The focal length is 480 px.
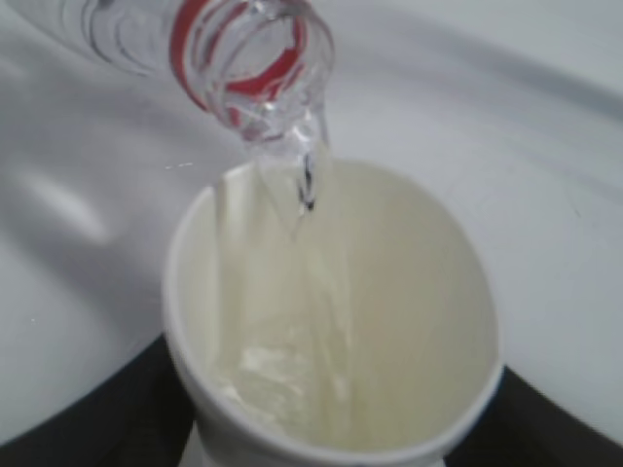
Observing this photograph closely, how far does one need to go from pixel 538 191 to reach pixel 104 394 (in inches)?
9.97

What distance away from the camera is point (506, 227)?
24.9 centimetres

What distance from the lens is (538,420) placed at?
0.08m

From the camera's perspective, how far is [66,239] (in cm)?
19.5

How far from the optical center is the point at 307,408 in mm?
148

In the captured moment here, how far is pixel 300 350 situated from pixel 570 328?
13.8 centimetres

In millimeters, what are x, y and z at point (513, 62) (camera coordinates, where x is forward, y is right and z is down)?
(348, 144, -114)

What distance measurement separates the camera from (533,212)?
26.0 centimetres

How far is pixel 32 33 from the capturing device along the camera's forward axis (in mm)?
275

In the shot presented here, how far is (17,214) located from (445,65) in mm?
266

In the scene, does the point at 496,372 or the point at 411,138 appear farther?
the point at 411,138

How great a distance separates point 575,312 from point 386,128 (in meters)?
0.14

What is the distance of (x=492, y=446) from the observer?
8.5cm

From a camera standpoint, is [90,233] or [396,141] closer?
[90,233]

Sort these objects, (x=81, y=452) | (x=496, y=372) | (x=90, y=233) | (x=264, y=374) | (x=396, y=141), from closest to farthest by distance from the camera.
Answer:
(x=81, y=452) → (x=496, y=372) → (x=264, y=374) → (x=90, y=233) → (x=396, y=141)

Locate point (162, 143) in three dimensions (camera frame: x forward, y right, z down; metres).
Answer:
(0.245, -0.078, -0.039)

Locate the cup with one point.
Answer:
(390, 292)

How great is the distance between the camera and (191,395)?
10.7cm
